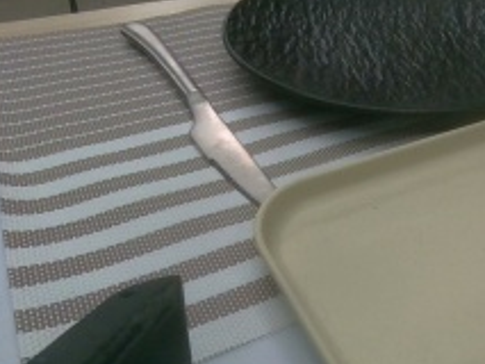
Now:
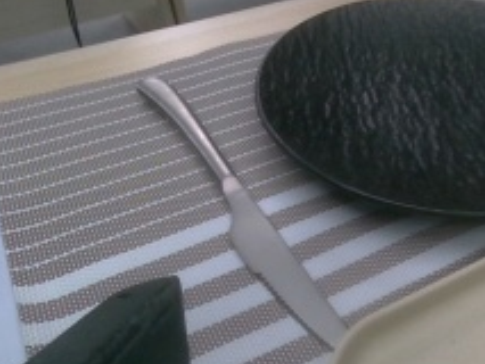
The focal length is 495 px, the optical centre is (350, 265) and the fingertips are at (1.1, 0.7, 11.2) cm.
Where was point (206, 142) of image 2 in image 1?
[177, 69]
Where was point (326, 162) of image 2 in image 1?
[279, 76]
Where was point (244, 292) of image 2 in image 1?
[198, 173]
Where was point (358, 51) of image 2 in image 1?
[321, 9]
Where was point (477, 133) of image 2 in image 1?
[418, 69]
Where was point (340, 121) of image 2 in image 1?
[297, 57]
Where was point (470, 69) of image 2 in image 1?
[419, 26]
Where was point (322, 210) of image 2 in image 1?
[274, 121]
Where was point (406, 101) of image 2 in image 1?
[359, 46]
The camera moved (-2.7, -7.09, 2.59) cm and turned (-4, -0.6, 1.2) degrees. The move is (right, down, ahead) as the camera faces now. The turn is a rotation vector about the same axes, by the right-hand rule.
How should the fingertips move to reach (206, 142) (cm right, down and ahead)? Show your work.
Same point in image 1: (177, 69)
Lens distortion: small
Without the rotation = (177, 69) rotated by (4, 0.6, -1.2) degrees = (173, 32)
Disparity in y = 32 - 142 = -110 px
Pixels from centre = 32 - 265 = -233 px
Depth = (focal length · move down - pixels from centre · move ahead) / disparity = (495 · (-7.09) - (-233) · 2.59) / (-110) = (-3509.55 - (-603.47)) / (-110) = -2906.08 / (-110) = 26.4 cm
Right of the camera = (x - centre x) · depth / focal length = (206 - 350) · 26.4 / 495 = -7.7 cm
Down from the camera = (y - centre y) · depth / focal length = (142 - 265) · 26.4 / 495 = -6.6 cm
From the fingertips = (right, down, depth) - fingertips = (-7.7, -6.6, 26.4) - (1.1, 0.7, 11.2) = (-8.8, -7.3, 15.2) cm
Between the fingers? no
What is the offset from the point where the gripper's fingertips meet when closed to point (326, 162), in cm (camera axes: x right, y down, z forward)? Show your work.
Same point in image 1: (279, 76)
Lens distortion: small
Without the rotation = (279, 76) rotated by (4, 0.6, -1.2) degrees = (278, 37)
Disparity in y = 37 - 162 = -125 px
Pixels from centre = 37 - 265 = -228 px
Depth = (focal length · move down - pixels from centre · move ahead) / disparity = (495 · (-7.09) - (-228) · 2.59) / (-125) = (-3509.55 - (-590.52)) / (-125) = -2919.03 / (-125) = 23.4 cm
Right of the camera = (x - centre x) · depth / focal length = (326 - 350) · 23.4 / 495 = -1.1 cm
Down from the camera = (y - centre y) · depth / focal length = (162 - 265) · 23.4 / 495 = -4.9 cm
From the fingertips = (right, down, depth) - fingertips = (-1.1, -4.9, 23.4) - (1.1, 0.7, 11.2) = (-2.2, -5.6, 12.2) cm
Between the fingers? no
